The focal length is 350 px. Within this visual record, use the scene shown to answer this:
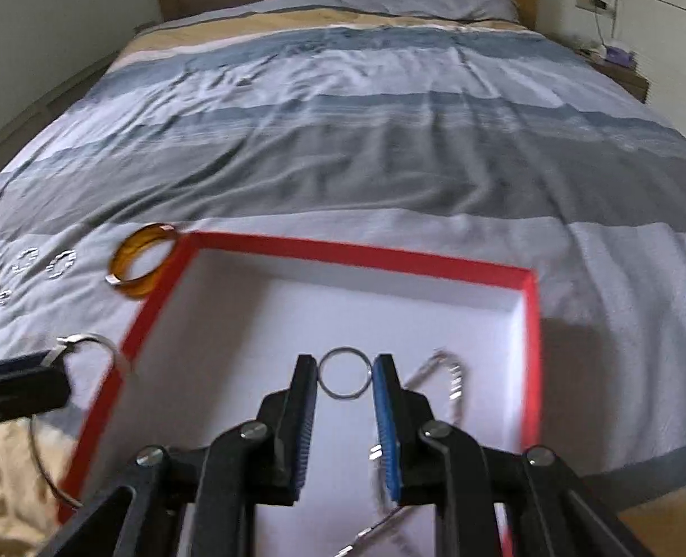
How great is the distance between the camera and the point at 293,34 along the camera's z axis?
2.704 feet

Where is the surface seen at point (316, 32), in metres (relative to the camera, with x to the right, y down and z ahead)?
(-0.077, -0.705, 0.805)

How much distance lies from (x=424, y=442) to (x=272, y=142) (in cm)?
34.6

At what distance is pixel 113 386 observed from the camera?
0.154 metres

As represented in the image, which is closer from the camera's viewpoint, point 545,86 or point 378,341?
point 378,341

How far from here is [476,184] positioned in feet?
0.844

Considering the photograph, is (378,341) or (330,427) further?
(378,341)

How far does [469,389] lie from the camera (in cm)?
16.0

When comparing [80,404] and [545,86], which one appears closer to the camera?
[80,404]

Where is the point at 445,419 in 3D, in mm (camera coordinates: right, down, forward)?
(50, 69, 153)

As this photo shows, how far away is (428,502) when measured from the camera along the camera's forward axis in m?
0.066

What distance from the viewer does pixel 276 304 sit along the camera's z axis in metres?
0.208

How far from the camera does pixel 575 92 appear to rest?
16.13 inches

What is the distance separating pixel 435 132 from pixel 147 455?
1.156 feet

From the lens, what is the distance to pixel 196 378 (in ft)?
0.599

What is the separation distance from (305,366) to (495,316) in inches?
4.74

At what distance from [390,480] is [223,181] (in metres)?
0.304

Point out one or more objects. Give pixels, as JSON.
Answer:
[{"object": "small silver ring", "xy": [345, 375]}, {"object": "silver chain", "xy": [457, 385]}]
